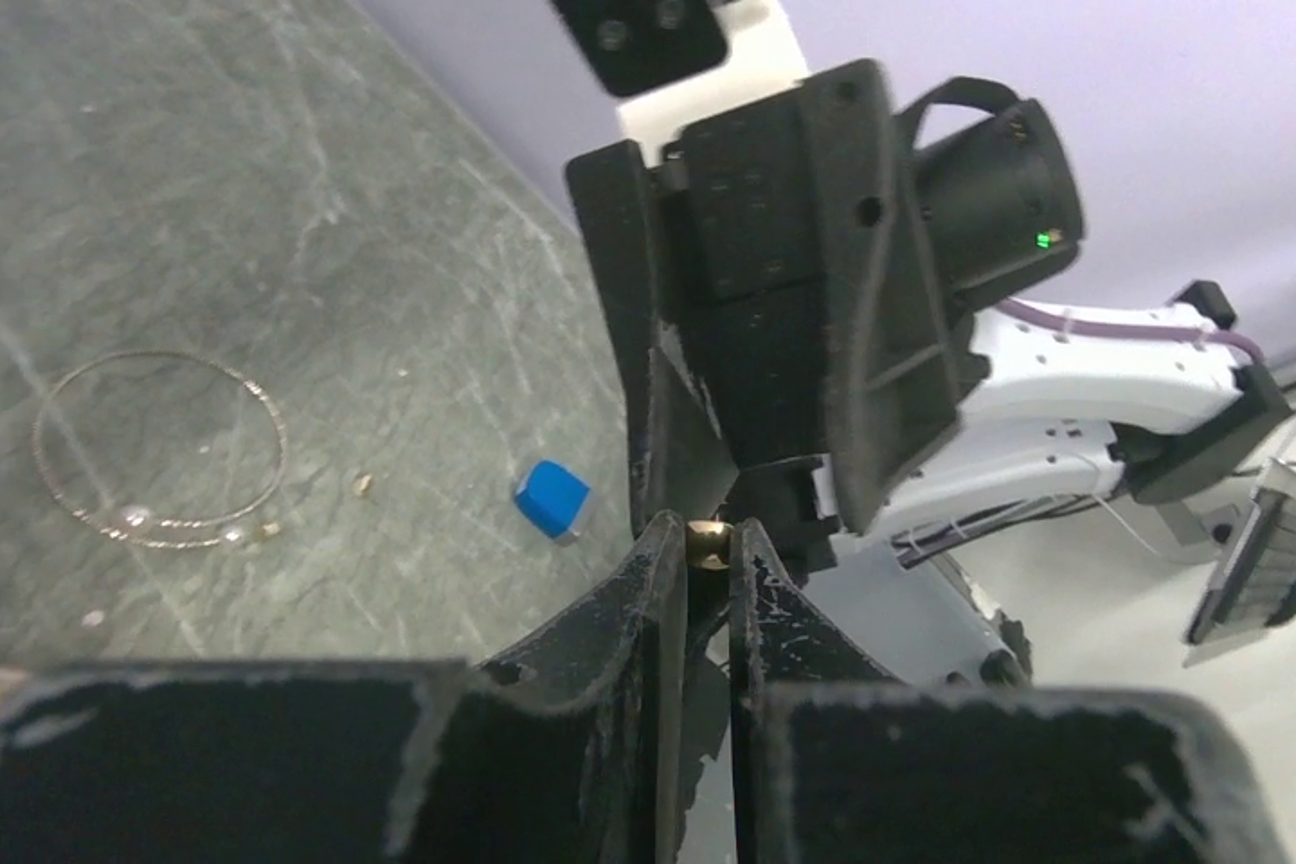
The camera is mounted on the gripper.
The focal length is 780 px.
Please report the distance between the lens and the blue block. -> Maybe 0.534 m.
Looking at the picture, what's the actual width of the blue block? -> Approximately 0.051 m.
